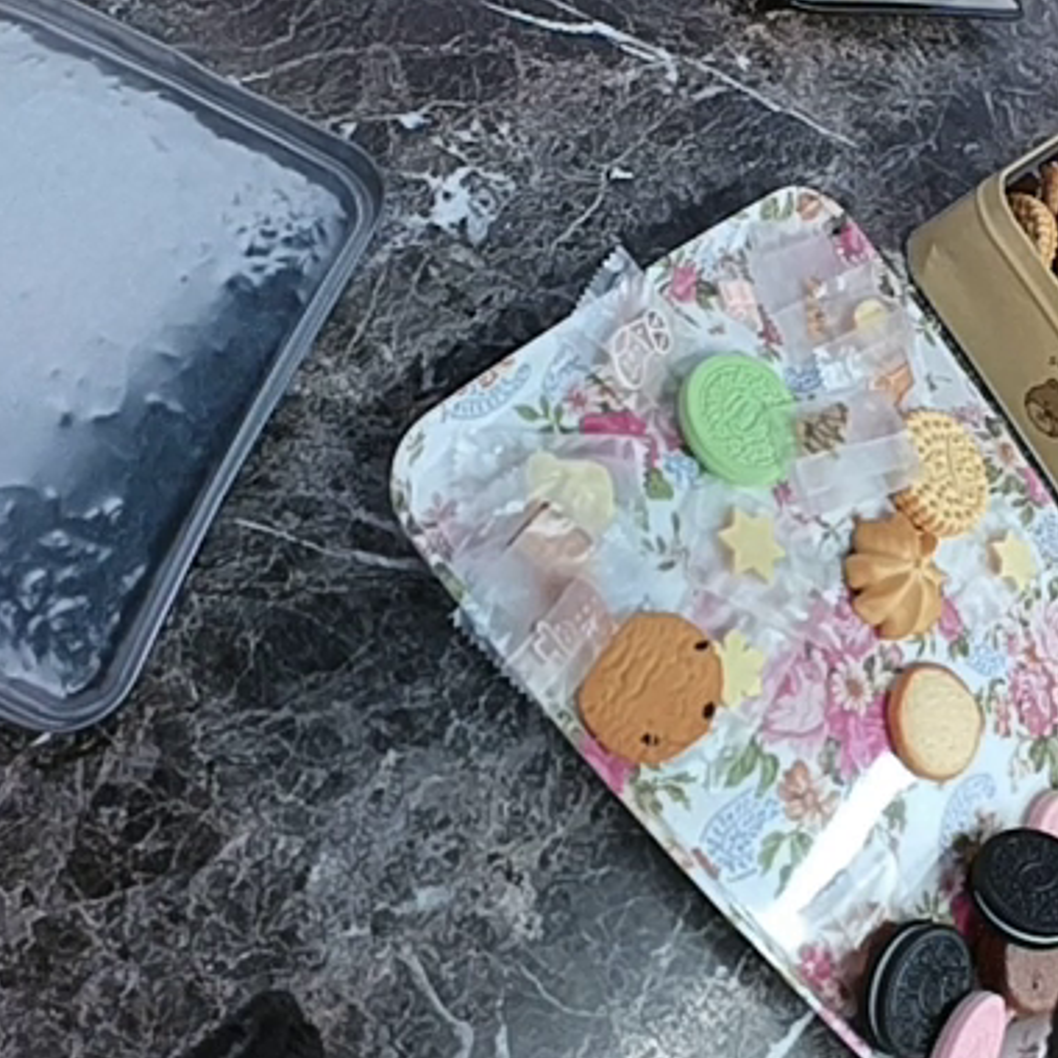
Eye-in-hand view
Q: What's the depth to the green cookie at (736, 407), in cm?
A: Depth: 29.9cm.
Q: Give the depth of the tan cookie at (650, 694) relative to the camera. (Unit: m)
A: 0.262m.
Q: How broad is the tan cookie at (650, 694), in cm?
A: Somewhere near 3.6cm.
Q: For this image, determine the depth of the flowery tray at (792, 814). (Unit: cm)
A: 28.1cm.
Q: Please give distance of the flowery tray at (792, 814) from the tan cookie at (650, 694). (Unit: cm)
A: Just about 6.2cm.
